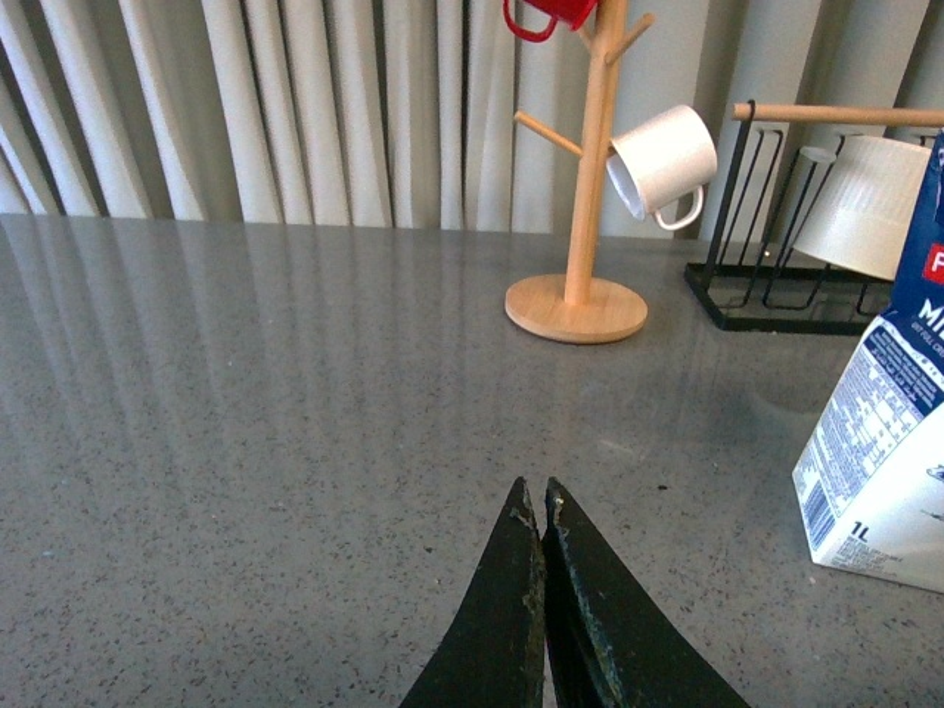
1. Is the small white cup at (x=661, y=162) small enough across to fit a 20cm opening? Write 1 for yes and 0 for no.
1
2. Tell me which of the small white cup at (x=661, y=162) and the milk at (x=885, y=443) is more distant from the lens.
small white cup
